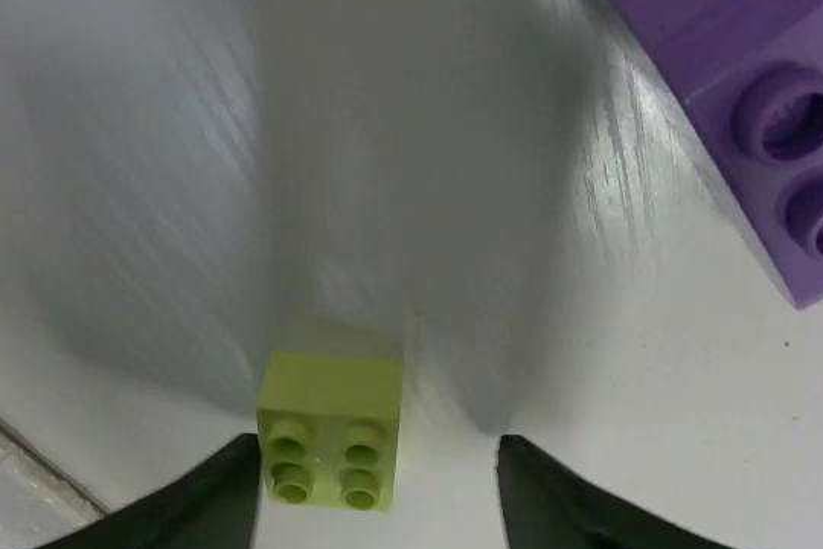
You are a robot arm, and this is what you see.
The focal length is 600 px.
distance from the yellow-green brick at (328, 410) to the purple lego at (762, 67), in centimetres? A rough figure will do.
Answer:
9 cm
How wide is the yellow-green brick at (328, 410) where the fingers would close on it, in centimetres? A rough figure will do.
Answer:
3 cm
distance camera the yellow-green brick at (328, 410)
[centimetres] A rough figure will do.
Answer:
13 cm
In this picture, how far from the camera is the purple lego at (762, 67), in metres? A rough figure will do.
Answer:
0.06 m
